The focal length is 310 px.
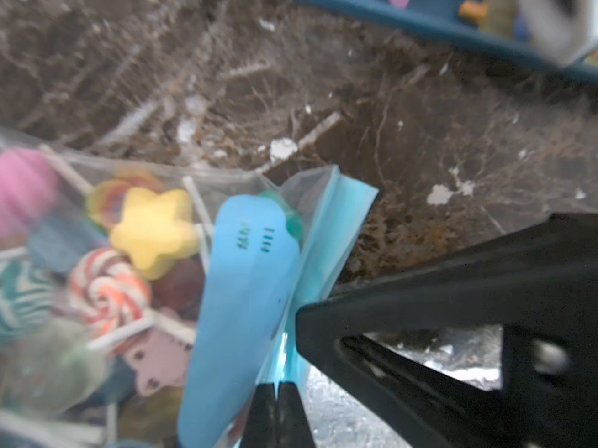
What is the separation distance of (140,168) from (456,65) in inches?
4.71

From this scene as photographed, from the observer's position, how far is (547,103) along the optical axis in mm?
134

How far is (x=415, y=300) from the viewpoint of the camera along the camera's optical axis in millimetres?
79

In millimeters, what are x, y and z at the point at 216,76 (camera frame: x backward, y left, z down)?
(-99, 27, -45)

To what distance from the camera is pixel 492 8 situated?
0.116 metres

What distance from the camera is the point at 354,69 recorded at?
111 millimetres

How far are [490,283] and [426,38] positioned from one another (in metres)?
0.091

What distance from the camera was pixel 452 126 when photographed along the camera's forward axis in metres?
0.123

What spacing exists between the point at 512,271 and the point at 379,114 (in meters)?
0.068

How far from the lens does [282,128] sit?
10.6 centimetres

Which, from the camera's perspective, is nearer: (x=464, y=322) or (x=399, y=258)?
(x=464, y=322)

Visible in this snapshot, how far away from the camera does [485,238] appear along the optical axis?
13.0cm

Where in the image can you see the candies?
(152, 234)

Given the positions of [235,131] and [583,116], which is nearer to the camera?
[235,131]

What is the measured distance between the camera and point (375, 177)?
0.116 m

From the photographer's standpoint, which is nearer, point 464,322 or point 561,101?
point 464,322

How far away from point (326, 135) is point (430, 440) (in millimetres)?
89

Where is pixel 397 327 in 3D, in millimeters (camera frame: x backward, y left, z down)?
(-83, -25, 25)
